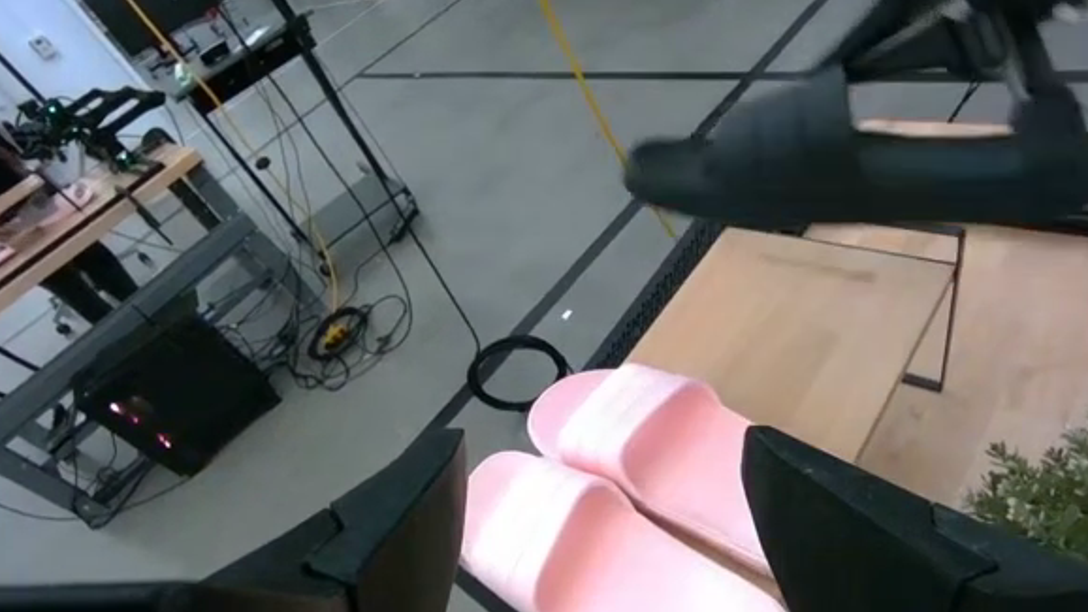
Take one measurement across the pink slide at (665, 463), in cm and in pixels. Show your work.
Actual span ~ 9.4 cm
Edges: (642, 508), (706, 385)
Span in pixels = sqrt((706 - 642)**2 + (508 - 385)**2) = 139 px
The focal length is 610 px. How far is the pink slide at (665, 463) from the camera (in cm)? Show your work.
Depth = focal length * actual span / span in pixels = 610 * 9.4 / 139 = 41.3 cm
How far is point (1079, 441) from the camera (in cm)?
35.6
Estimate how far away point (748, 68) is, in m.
2.652
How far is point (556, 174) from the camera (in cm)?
273.7
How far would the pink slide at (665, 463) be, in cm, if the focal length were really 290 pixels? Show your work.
Depth = focal length * actual span / span in pixels = 290 * 9.4 / 139 = 19.6 cm
